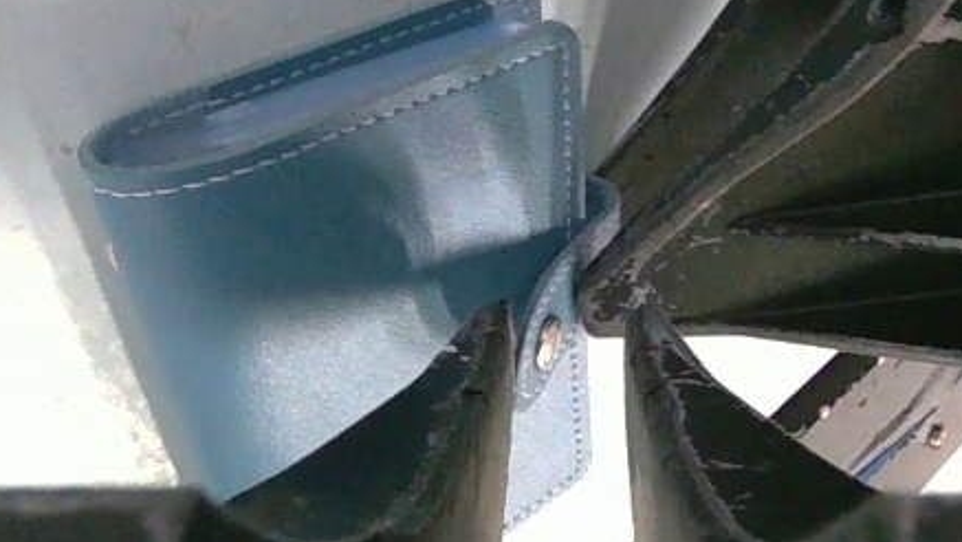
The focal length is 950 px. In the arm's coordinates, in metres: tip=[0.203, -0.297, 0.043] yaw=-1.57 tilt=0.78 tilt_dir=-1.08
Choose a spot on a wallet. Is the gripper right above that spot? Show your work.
Wallet: pixel (346, 194)
Going straight down, the gripper lands at: (503, 278)
Offset right in the image: about -0.026 m
Offset up in the image: about 0.026 m
Image right, in the arm's axes = (cos(yaw), sin(yaw)) = (cos(-1.57), sin(-1.57)) = (0.001, -1.000)
Image up, in the arm's axes = (-sin(yaw), cos(yaw)) = (1.000, 0.001)
Move = offset right * image right + offset up * image up = -0.026 * (0.001, -1.000) + 0.026 * (1.000, 0.001) = (0.026, 0.026) m
Goal = tip + move = (0.203, -0.297) + (0.026, 0.026) = (0.229, -0.271) m
Length of the move = sqrt(0.026^2 + 0.026^2) = 0.037 m
Lined up (within 0.02 m)? 0.037 >= 0.02, so no
